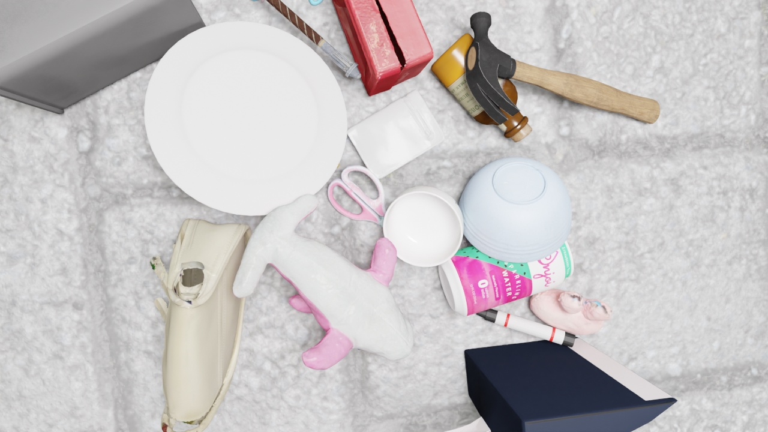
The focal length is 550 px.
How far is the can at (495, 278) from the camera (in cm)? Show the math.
Opposite edges: (442, 288), (570, 247)
Actual size across the view ~ 18.3 cm
Size in the image = sqrt((570 - 442)**2 + (288 - 247)**2) = 134 px
Distance = focal length * actual size / size in the image = 550 * 18.3 / 134 = 75.1 cm
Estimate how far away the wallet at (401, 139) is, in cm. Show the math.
Opposite edges: (360, 157), (432, 113)
Actual size across the view ~ 11.5 cm
Size in the image = sqrt((432 - 360)**2 + (157 - 113)**2) = 84 px
Distance = focal length * actual size / size in the image = 550 * 11.5 / 84 = 75.3 cm
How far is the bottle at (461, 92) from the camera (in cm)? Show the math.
Opposite edges: (447, 50), (524, 137)
Actual size across the view ~ 15.7 cm
Size in the image = sqrt((524 - 447)**2 + (137 - 50)**2) = 116 px
Distance = focal length * actual size / size in the image = 550 * 15.7 / 116 = 74.4 cm
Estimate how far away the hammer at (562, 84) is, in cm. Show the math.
Opposite edges: (470, 23), (657, 120)
Actual size across the view ~ 28.0 cm
Size in the image = sqrt((657 - 470)**2 + (120 - 23)**2) = 211 px
Distance = focal length * actual size / size in the image = 550 * 28.0 / 211 = 73.0 cm
